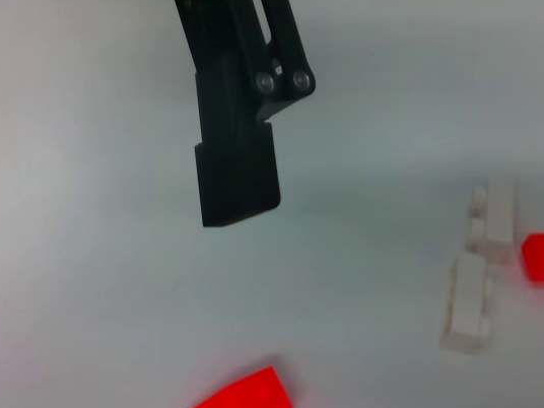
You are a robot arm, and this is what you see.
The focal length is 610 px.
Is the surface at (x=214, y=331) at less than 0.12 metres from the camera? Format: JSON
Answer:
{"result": false}
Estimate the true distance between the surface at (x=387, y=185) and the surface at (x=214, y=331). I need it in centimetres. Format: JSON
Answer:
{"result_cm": 9}
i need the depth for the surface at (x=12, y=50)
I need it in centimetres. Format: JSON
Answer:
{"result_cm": 28}
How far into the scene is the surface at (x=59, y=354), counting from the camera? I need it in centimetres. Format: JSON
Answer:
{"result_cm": 20}
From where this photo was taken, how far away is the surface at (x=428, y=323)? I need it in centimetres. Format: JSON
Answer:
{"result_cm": 21}
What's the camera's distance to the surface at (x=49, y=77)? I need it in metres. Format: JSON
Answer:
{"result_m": 0.27}
